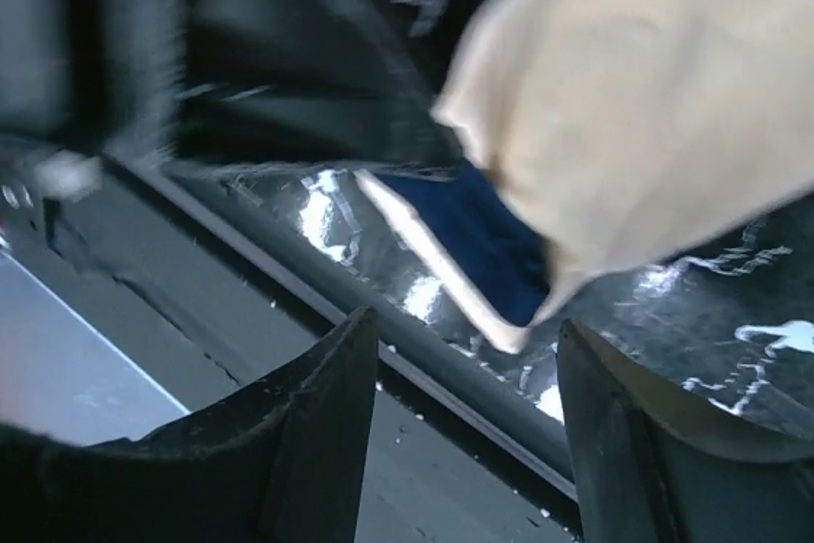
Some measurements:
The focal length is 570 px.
How far would the fingers have to move in a straight line to touch the cloth @ 678,66?
around 83mm
